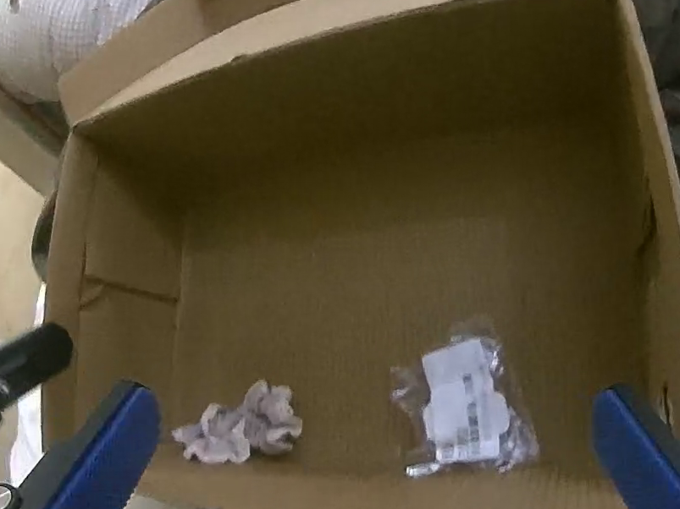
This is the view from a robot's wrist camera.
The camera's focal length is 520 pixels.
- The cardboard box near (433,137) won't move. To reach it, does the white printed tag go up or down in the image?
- Up
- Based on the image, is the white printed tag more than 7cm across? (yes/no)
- No
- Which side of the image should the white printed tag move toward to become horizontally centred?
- Left
